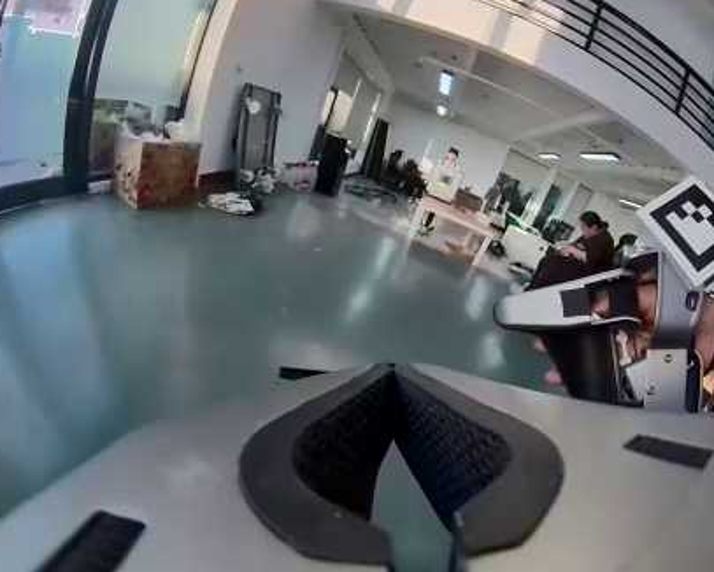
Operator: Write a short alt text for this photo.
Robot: A wide-angle view from a gripper in a bright indoor space with a shiny floor.
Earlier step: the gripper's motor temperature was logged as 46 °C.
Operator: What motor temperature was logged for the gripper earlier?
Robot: 46 °C
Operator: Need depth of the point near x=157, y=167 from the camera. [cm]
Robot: 162
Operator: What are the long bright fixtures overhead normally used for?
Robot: Lighting the room
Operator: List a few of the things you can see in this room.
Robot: Table, people, railing, ceiling lights, glass door
